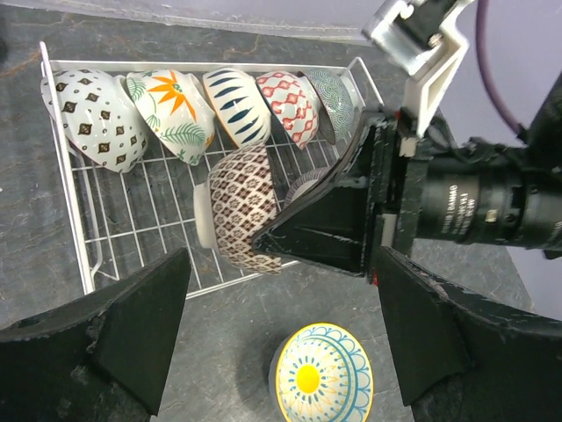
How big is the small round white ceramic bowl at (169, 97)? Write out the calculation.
Physical size ≈ 9.7 cm
Opposite edges: (153, 71), (204, 151)
Apparent size = √((204 − 153)² + (151 − 71)²) = 95 px
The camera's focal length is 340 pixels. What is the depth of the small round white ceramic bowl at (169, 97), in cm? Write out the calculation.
Distance from the camera = focal length × physical size / apparent size = 340 × 9.7 / 95 = 34.7 cm
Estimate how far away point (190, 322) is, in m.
0.405
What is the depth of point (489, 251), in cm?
68.4
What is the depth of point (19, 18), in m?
0.452
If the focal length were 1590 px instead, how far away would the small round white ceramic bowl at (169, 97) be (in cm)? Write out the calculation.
Distance from the camera = focal length × physical size / apparent size = 1590 × 9.7 / 95 = 162.3 cm
